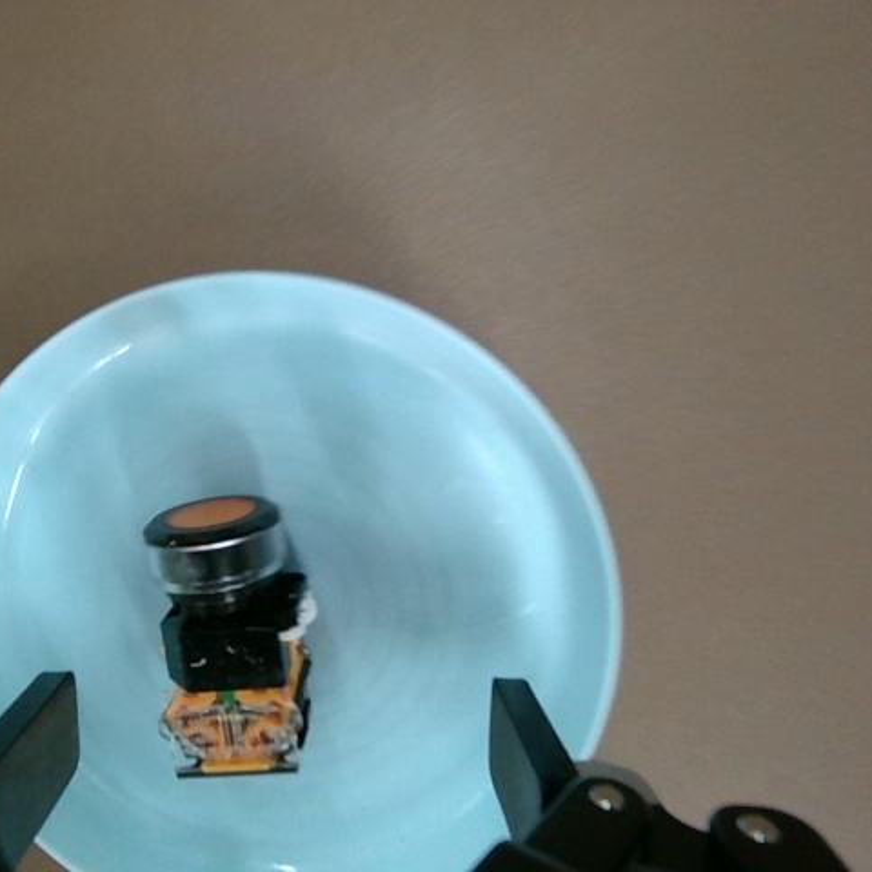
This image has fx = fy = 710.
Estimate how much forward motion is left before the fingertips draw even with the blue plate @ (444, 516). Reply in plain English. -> The along-axis distance from the fingertips to the blue plate works out to 31 millimetres.
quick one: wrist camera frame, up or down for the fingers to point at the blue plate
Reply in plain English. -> To point right at the blue plate, the image-frame shift for the gripper is up.
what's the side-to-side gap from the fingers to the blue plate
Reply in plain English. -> Seen from the wrist camera, the blue plate is offset from the fingertips by 40 millimetres to the right.
